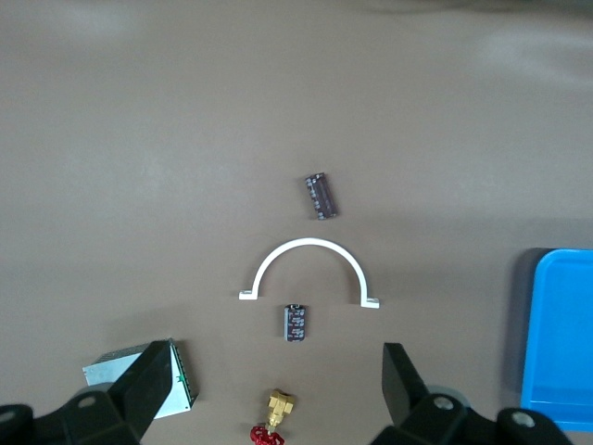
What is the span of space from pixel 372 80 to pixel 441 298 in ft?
1.089

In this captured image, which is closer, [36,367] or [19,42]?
[19,42]

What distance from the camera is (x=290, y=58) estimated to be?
1.650 feet

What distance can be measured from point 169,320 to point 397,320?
13.33 inches

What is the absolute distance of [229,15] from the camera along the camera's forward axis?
1.633 feet

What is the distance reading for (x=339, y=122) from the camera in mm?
510

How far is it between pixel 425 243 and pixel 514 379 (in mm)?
252

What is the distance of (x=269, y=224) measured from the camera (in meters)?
0.522

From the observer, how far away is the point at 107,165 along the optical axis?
20.19 inches

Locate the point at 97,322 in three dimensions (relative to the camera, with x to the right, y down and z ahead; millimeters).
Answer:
(-300, 142, 530)

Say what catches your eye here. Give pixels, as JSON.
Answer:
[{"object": "white half-ring clamp", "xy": [309, 242]}]

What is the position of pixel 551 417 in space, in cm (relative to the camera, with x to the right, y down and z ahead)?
(36.8, 27.9, 52.0)

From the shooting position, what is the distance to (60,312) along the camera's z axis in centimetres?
52.8

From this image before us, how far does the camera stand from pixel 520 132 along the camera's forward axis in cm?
51.2

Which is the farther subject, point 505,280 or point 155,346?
point 505,280

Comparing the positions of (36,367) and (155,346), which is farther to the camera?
(36,367)

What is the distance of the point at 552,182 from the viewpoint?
518 mm

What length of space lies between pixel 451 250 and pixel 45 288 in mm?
600
